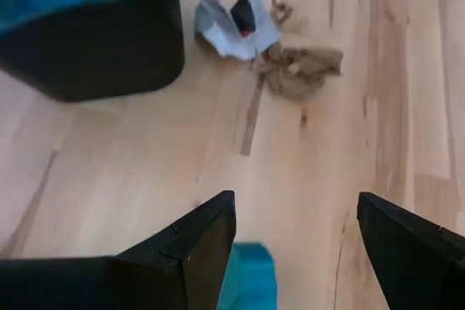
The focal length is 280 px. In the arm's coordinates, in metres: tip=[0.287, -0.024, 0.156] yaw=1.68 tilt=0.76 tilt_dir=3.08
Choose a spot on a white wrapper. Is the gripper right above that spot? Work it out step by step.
White wrapper: at (234, 21)
Spot straight below the gripper: (263, 241)
Offset right in the image: about -0.037 m
Offset up in the image: about 0.238 m
Image right, in the arm's axes = (cos(yaw), sin(yaw)) = (cos(1.68), sin(1.68)) = (-0.109, 0.994)
Image up, in the arm's axes = (-sin(yaw), cos(yaw)) = (-0.994, -0.109)
Move = offset right * image right + offset up * image up = -0.037 * (-0.109, 0.994) + 0.238 * (-0.994, -0.109) = (-0.233, -0.063) m
New position = tip + move = (0.287, -0.024) + (-0.233, -0.063) = (0.054, -0.087) m
Distance to move = sqrt((-0.233)^2 + (-0.063)^2) = 0.241 m
Lined up (within 0.02 m)? 0.241 >= 0.02, so no
